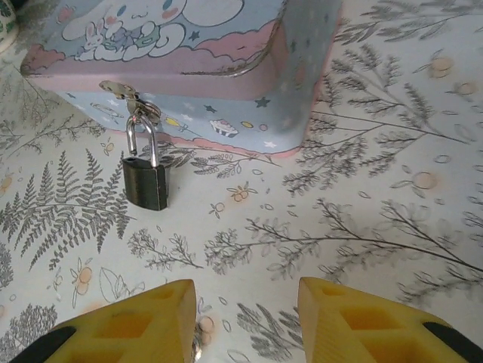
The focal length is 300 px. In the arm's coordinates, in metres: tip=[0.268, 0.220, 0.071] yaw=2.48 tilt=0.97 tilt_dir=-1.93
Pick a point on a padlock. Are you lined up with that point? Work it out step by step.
Padlock: at (145, 177)
Going straight down, the gripper lands at: (294, 305)
Gap right in the picture ~ -0.079 m
Gap up in the picture ~ 0.073 m
Picture right, in the arm's axes = (cos(yaw), sin(yaw)) = (cos(2.48), sin(2.48)) = (-0.789, 0.614)
Picture up, in the arm's axes = (-sin(yaw), cos(yaw)) = (-0.614, -0.789)
Move = gap right * picture right + gap up * picture up = -0.079 * (-0.789, 0.614) + 0.073 * (-0.614, -0.789) = (0.018, -0.106) m
Target = tip + move = (0.268, 0.220) + (0.018, -0.106) = (0.286, 0.114) m
Length of the move = sqrt(0.018**2 + (-0.106)**2) = 0.108 m
Lined up (within 0.02 m)? 0.108 >= 0.02, so no
